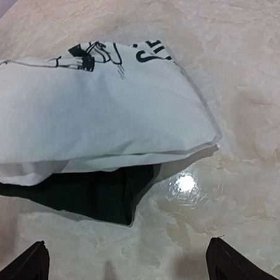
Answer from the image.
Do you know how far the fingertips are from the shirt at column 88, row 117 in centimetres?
10.1
